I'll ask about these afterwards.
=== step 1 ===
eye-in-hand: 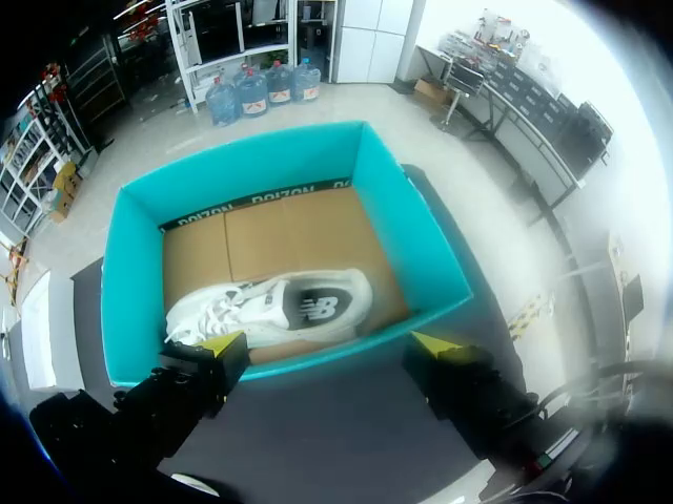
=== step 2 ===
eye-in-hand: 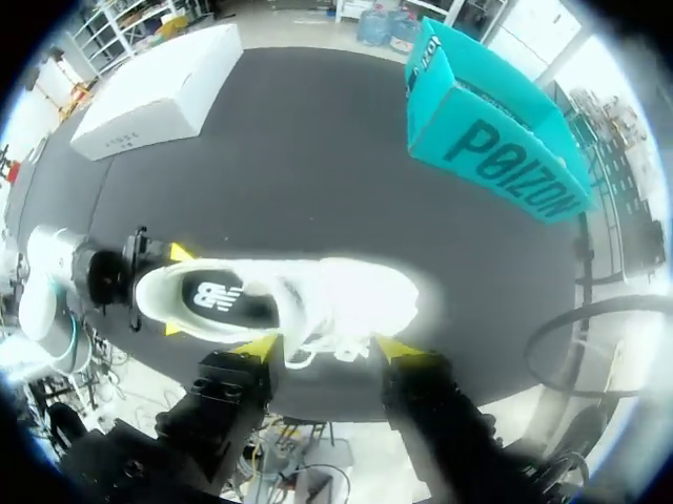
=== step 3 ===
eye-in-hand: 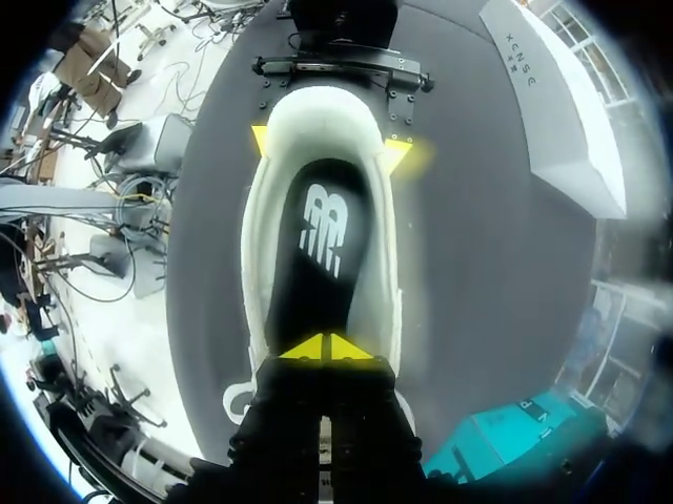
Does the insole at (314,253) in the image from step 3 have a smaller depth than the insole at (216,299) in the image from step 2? Yes
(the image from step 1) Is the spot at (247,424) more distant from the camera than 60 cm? No
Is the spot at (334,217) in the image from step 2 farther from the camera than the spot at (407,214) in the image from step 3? Yes
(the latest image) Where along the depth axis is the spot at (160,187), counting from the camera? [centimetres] About 73.3 cm
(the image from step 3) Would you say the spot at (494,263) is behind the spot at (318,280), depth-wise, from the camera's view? Yes
